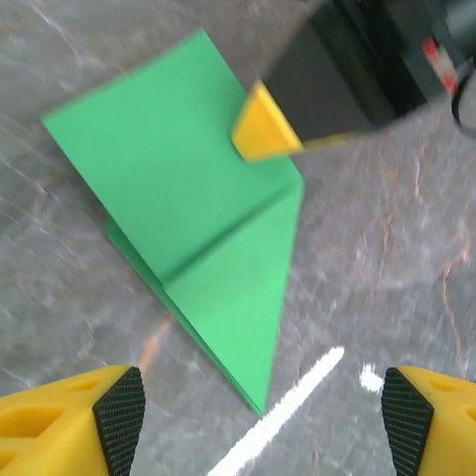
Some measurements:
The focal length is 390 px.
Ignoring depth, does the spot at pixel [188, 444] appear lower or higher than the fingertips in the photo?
lower
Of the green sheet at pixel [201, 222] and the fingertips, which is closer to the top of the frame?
the green sheet at pixel [201, 222]
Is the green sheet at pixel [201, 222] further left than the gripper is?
yep
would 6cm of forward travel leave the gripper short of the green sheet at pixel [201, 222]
yep
